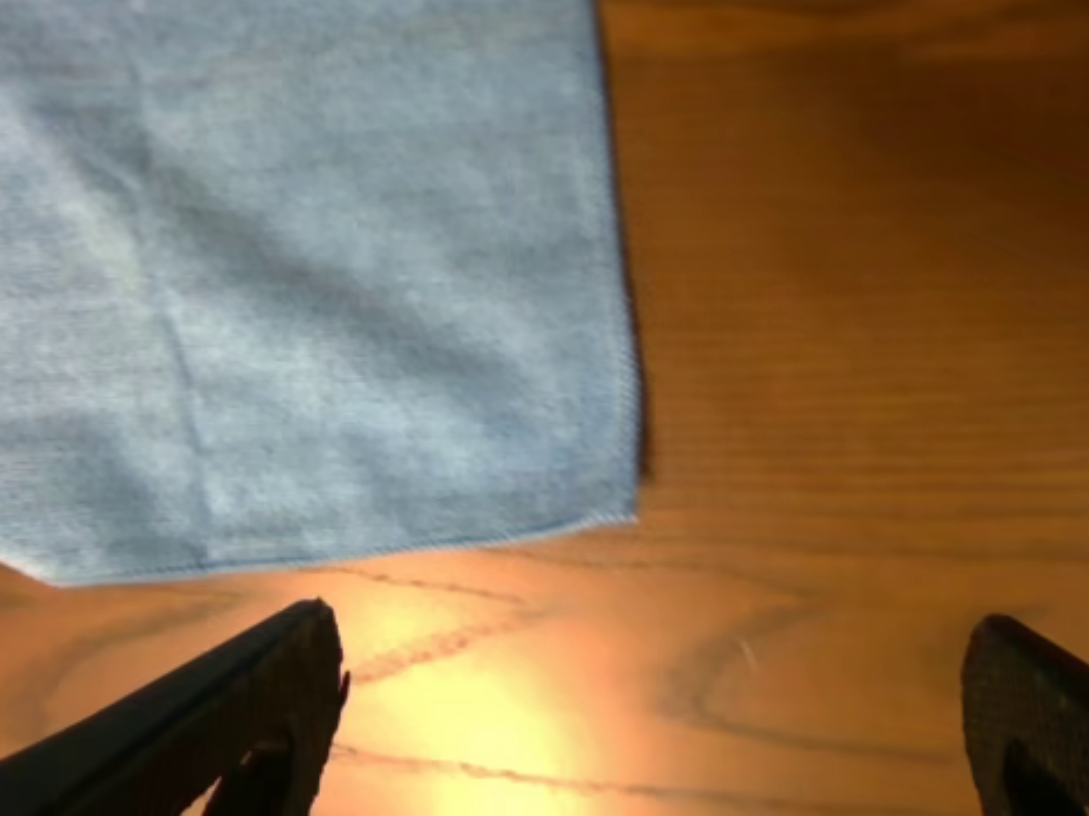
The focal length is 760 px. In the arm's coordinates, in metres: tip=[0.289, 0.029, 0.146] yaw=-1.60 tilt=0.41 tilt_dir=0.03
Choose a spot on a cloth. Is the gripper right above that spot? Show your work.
Cloth: at (273, 357)
Where the gripper would land: (663, 486)
Gap right in the image ≈ -0.130 m
Gap up in the image ≈ 0.042 m
Image right, in the arm's axes = (cos(yaw), sin(yaw)) = (cos(-1.60), sin(-1.60)) = (-0.029, -1.000)
Image up, in the arm's axes = (-sin(yaw), cos(yaw)) = (1.000, -0.029)
Move = gap right × image right + gap up × image up = -0.130 × (-0.029, -1.000) + 0.042 × (1.000, -0.029) = (0.046, 0.129) m
New position = tip + move = (0.289, 0.029) + (0.046, 0.129) = (0.335, 0.158) m
Length of the move = √(0.046² + 0.129²) = 0.137 m
Lined up (within 0.02 m)? 0.137 ≥ 0.02, so no
